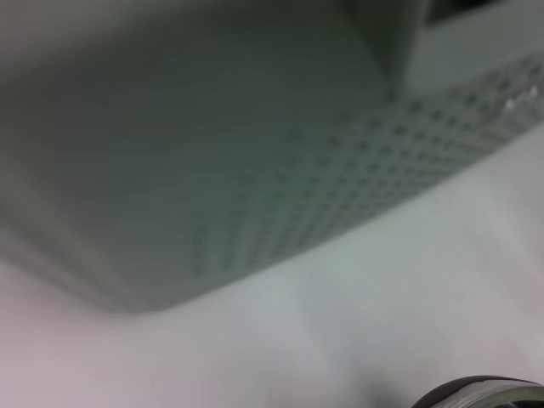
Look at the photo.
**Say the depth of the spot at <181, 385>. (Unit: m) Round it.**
0.21 m

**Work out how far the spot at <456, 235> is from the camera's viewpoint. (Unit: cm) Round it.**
24 cm

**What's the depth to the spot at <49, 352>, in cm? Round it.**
20 cm

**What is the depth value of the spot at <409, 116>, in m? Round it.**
0.12 m

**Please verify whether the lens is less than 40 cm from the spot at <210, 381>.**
yes

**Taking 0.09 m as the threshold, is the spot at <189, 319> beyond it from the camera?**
yes

